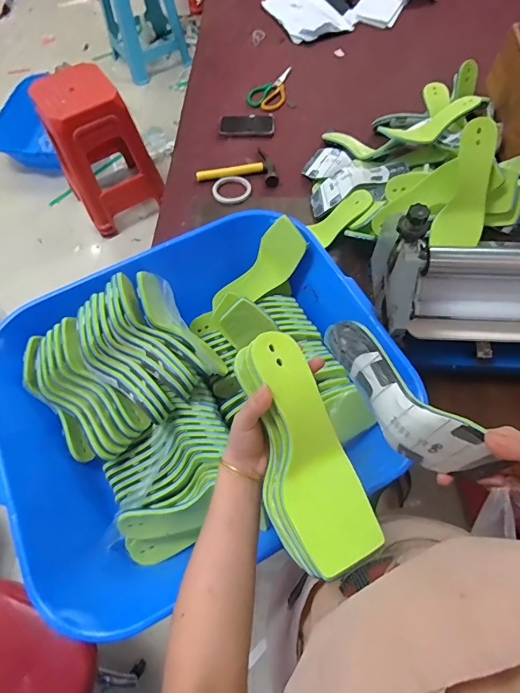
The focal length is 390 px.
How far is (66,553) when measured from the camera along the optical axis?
543 mm

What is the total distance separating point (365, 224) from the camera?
2.636 feet

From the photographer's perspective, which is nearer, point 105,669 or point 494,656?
point 494,656

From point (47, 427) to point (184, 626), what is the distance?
0.435 metres

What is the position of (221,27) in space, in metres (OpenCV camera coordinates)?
(-0.122, -1.012, 1.245)

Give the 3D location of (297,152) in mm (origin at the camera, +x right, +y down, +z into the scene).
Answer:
(99, -504, 1009)

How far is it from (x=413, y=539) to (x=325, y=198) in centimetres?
73.1

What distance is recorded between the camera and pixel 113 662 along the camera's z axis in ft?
3.439

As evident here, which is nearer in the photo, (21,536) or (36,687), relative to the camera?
(21,536)

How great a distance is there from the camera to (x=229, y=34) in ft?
4.068

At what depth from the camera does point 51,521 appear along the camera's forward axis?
21.94 inches

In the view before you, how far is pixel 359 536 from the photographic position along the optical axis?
338 millimetres

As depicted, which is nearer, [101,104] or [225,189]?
[225,189]

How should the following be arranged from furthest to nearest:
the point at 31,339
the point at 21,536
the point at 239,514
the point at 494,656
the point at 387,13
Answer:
the point at 387,13 > the point at 31,339 > the point at 21,536 > the point at 239,514 > the point at 494,656

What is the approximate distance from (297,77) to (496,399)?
1.037 meters

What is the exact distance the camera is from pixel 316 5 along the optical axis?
1.277 m

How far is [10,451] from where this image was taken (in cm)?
57.1

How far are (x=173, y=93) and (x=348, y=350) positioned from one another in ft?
7.650

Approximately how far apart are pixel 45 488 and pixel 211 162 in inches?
32.86

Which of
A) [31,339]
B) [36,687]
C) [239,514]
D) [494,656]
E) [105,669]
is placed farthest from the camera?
[105,669]

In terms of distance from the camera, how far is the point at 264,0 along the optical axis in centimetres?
127.8

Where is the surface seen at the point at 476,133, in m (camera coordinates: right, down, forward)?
(0.352, -0.345, 0.623)

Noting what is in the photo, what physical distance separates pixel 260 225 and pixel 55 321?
0.396m
